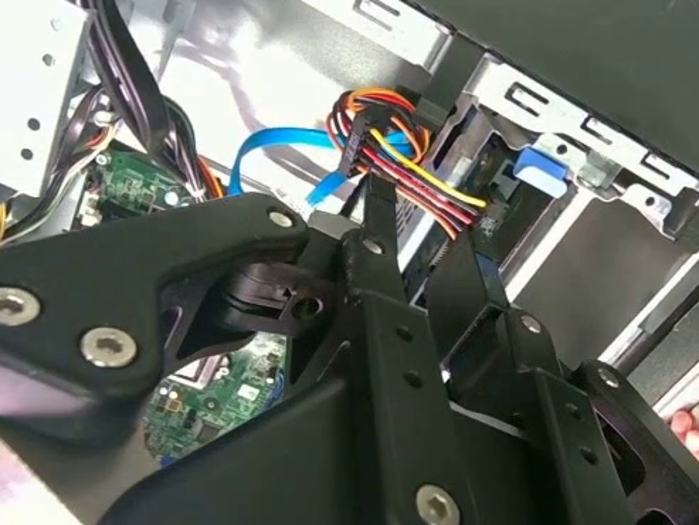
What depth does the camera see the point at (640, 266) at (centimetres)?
The depth is 22.0 centimetres.
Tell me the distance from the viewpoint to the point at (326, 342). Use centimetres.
The camera is 10.7 centimetres from the point at (326, 342).
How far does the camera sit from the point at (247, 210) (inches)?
Maybe 4.4 inches.
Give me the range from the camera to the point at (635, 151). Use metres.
It's roughly 0.158 metres from the lens.
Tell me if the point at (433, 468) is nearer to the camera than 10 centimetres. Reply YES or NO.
YES.
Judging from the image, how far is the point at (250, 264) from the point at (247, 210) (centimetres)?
Approximately 1.2 centimetres.
